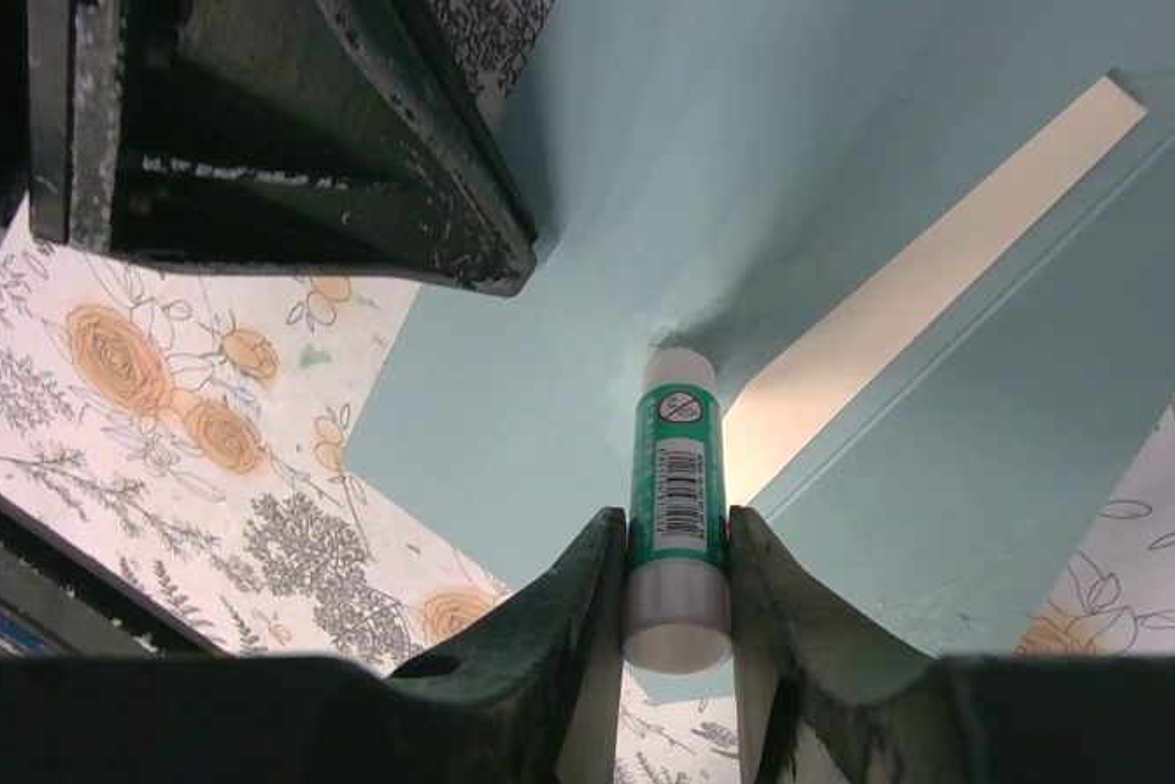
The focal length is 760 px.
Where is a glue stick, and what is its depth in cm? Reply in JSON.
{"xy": [677, 609], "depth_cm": 12.6}
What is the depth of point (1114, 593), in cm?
18.6
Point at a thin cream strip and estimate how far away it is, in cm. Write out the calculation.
Pixel: (816, 376)
Edge pixels: (893, 259), (943, 311)
Size in the image = √((943 - 893)² + (311 - 259)²) = 72 px
Real size ≈ 1.6 cm
Depth = focal length × real size / size in the image = 760 × 1.6 / 72 = 16.9 cm
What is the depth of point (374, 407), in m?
0.224
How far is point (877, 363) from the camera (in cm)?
17.3
